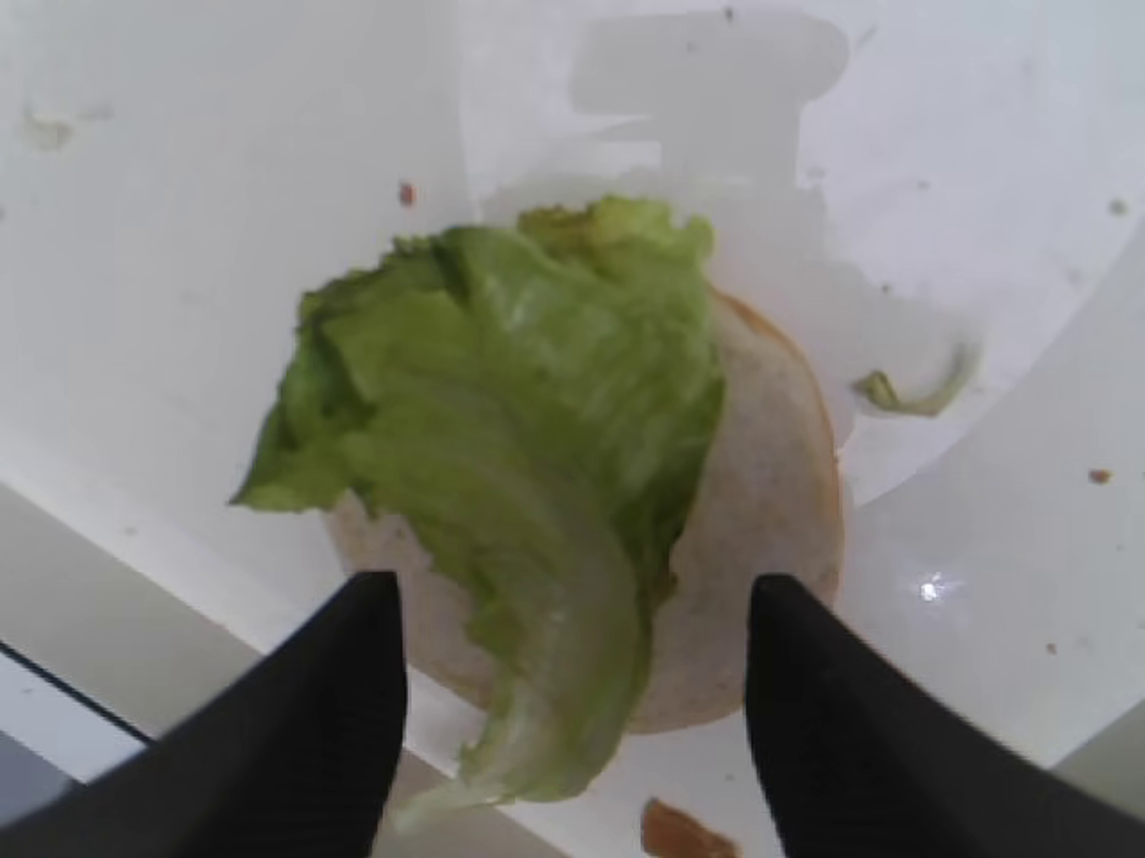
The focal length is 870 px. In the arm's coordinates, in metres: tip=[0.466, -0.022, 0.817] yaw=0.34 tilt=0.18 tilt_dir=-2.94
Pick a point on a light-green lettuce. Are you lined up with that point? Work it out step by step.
Light-green lettuce: pixel (519, 412)
Spot straight below the gripper: (616, 503)
Error right in the picture ≈ -0.009 m
Error up in the picture ≈ 0.033 m
Picture right, in the arm's axes = (cos(yaw), sin(yaw)) = (cos(0.34), sin(0.34)) = (0.943, 0.333)
Picture up, in the arm's axes = (-sin(yaw), cos(yaw)) = (-0.333, 0.943)
Move = error right * picture right + error up * picture up = -0.009 * (0.943, 0.333) + 0.033 * (-0.333, 0.943) = (-0.019, 0.028) m
Target = tip + move = (0.466, -0.022) + (-0.019, 0.028) = (0.447, 0.006) m
Distance to move = sqrt((-0.019)^2 + 0.028^2) = 0.034 m
Lined up (within 0.02 m)? 0.034 >= 0.02, so no
